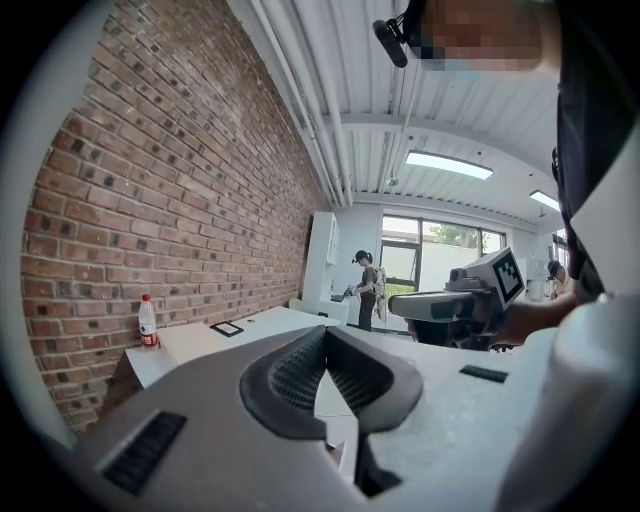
Looking at this photo, what's the depth of the surface at (424, 220) in cm? -> 323 centimeters.
Tell me how far into the scene the surface at (204, 238) sits, measured from the camera. [cm] -> 64 centimeters.
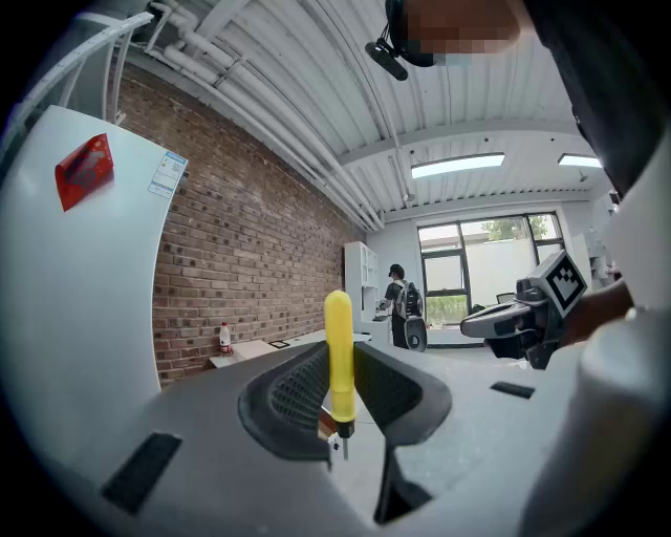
Looking at this photo, what's the depth of the surface at (207, 165) in cm? -> 80 centimeters.
Tell me how far into the scene the surface at (404, 167) sits, measured from the camera. [cm] -> 184 centimeters.
